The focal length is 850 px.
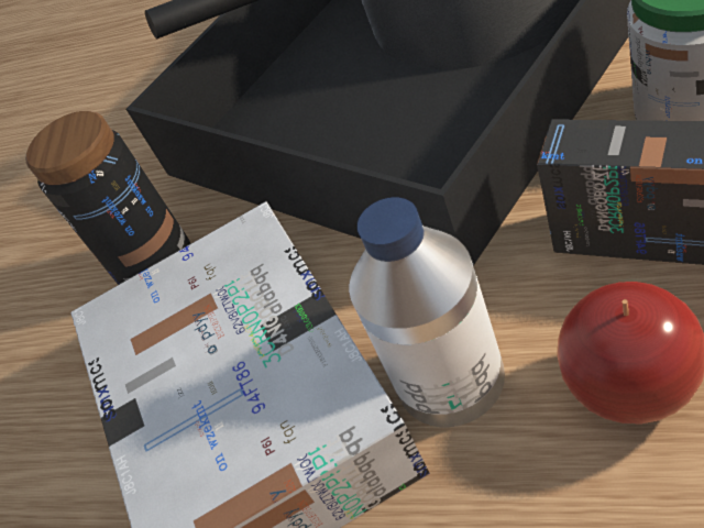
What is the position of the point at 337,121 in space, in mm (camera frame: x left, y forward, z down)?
(12, 697, -117)

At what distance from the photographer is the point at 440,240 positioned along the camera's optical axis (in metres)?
0.42

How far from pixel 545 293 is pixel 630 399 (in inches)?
4.86

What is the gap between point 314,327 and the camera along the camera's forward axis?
19.36 inches

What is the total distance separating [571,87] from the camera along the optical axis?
60.2 centimetres

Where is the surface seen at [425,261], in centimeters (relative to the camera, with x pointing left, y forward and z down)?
(-3.5, 41.1, -0.1)

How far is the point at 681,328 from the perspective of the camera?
41.5cm

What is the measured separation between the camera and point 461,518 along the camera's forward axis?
0.45m

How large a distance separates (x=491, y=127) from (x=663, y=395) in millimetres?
199

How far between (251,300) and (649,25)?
295 mm

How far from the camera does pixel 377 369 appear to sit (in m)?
0.53

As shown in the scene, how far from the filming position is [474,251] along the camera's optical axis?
55.4 cm

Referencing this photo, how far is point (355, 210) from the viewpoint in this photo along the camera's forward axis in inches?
22.78

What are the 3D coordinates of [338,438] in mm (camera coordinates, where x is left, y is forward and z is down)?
(7, 439, 90)

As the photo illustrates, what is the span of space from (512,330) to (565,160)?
0.356 ft

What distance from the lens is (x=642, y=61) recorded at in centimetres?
53.5

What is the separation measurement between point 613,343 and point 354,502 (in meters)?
0.16

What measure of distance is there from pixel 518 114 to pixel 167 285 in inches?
10.00
